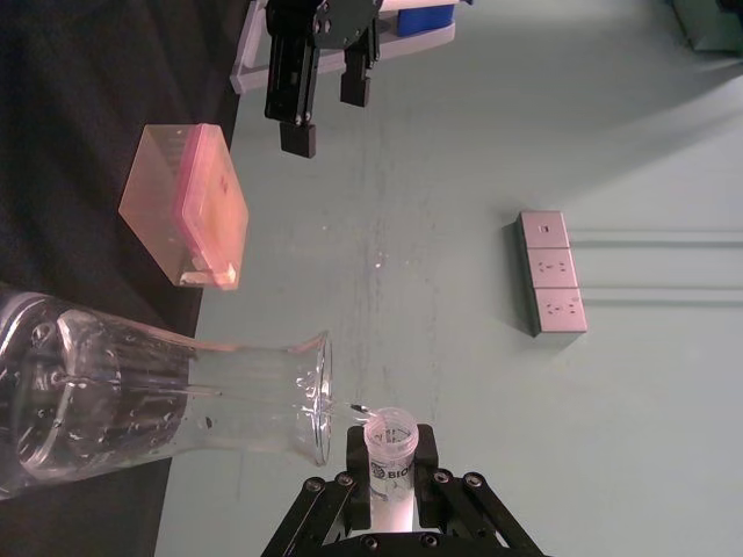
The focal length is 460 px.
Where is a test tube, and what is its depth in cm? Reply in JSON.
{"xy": [390, 429], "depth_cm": 14.7}
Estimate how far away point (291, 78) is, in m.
0.220
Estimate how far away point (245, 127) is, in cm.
99.2
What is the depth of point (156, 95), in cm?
34.6
